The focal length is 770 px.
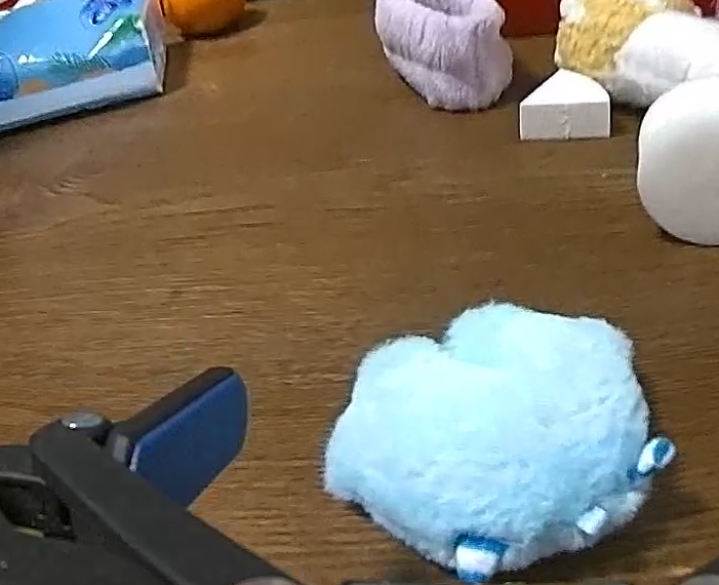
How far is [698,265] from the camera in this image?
0.271 m

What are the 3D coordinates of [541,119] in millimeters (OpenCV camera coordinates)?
(86, -83, 354)

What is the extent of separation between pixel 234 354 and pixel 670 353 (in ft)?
0.501

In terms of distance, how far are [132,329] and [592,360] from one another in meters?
0.181

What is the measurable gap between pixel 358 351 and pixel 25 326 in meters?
0.149

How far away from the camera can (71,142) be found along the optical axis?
1.463ft

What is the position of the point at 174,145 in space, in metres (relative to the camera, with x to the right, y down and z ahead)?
(-0.105, -0.079, 0.418)

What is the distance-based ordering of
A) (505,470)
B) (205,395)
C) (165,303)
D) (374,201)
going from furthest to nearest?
(374,201) → (165,303) → (505,470) → (205,395)

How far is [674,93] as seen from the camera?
26.1cm

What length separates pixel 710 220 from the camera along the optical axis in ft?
0.880

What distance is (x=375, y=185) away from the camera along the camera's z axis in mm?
352

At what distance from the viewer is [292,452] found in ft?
0.785

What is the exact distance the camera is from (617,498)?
0.178 metres

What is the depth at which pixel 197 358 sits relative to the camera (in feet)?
0.917

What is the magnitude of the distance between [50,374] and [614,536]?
212 millimetres

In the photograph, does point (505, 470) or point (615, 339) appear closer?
point (505, 470)

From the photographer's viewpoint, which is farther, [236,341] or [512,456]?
[236,341]
